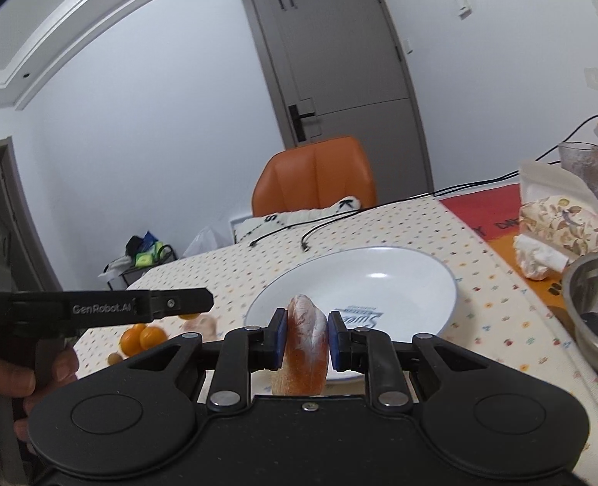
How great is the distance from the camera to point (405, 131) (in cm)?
161.7

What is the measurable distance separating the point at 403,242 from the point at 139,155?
1.967 meters

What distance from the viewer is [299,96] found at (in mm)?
1583

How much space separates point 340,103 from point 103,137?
68.64 inches

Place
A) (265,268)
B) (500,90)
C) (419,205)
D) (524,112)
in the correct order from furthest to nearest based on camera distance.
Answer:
(500,90), (524,112), (419,205), (265,268)

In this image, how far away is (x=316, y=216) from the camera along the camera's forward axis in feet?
3.035

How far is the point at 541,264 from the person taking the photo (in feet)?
0.727

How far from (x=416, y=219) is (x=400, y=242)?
91mm

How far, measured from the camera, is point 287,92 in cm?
157.7

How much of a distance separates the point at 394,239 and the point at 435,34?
1.212 m

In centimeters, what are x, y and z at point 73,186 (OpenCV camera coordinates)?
(-191.2, -48.2, 184.7)

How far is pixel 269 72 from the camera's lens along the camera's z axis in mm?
1532

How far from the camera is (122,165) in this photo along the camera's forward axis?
70.16 inches

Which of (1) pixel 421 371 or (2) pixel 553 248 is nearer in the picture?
(1) pixel 421 371

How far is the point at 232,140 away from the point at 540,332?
1.814 metres

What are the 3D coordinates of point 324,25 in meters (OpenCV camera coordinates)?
(0.142, -1.341, 1.401)

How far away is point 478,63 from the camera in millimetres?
770

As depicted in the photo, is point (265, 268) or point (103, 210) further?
point (103, 210)

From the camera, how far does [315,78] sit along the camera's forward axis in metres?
1.536

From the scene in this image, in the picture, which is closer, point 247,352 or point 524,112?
point 247,352

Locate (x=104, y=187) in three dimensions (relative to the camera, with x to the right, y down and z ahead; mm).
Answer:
(-1519, -437, 1846)

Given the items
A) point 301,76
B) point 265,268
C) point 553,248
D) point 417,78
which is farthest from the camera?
point 301,76

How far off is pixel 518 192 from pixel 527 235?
0.249 meters
